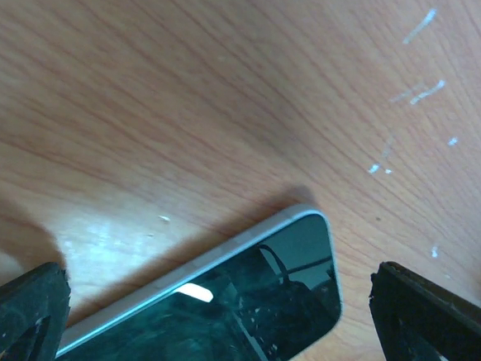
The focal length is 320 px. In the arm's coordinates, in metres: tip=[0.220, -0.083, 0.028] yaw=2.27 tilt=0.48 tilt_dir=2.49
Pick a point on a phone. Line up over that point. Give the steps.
Phone: pixel (259, 298)
Going straight down, the gripper lands at: (194, 249)
Error right in the picture ~ 0.023 m
Error up in the picture ~ -0.025 m
Picture right, in the arm's axes = (cos(yaw), sin(yaw)) = (cos(2.27), sin(2.27)) = (-0.644, 0.765)
Picture up, in the arm's axes = (-sin(yaw), cos(yaw)) = (-0.765, -0.644)
Move = error right * picture right + error up * picture up = 0.023 * (-0.644, 0.765) + (-0.025) * (-0.765, -0.644) = (0.004, 0.034) m
Goal = tip + move = (0.220, -0.083) + (0.004, 0.034) = (0.224, -0.049) m
Length of the move = sqrt(0.004**2 + 0.034**2) = 0.034 m
Lined up before moving (within 0.02 m)? 0.034 >= 0.02, so no
